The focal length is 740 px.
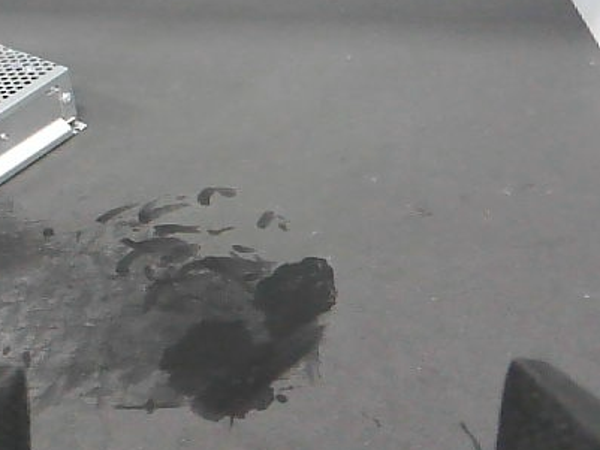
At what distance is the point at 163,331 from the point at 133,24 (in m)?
0.326

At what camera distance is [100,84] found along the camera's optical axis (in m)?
0.510

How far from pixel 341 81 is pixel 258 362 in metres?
0.255

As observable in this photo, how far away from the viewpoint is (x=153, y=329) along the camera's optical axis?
13.40 inches

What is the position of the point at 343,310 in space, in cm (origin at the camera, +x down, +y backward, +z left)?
(4.1, -35.4, -2.1)

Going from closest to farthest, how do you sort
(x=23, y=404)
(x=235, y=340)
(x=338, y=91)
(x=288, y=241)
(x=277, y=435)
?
(x=23, y=404)
(x=277, y=435)
(x=235, y=340)
(x=288, y=241)
(x=338, y=91)

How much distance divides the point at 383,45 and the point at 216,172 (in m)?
0.201

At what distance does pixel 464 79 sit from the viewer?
0.524 m

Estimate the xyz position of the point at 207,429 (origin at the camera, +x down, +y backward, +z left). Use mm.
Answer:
(84, -301, 38)

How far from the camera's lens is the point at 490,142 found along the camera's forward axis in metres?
0.465

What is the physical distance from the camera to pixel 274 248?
15.17 inches

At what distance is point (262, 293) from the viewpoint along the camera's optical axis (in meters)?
0.361

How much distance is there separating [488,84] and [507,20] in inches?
4.24

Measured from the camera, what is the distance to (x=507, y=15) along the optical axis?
60.5 cm

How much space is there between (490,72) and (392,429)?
0.313m

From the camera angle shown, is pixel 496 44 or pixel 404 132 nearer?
pixel 404 132

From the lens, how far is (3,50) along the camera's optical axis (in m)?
0.462

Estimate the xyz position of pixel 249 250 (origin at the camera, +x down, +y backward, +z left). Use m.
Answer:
(0.013, -0.384, 0.027)

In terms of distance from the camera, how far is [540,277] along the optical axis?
1.231 feet

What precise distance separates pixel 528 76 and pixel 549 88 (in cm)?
1.9

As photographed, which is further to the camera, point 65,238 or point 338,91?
point 338,91

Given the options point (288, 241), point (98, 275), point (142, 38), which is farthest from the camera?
point (142, 38)

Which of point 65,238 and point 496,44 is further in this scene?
point 496,44
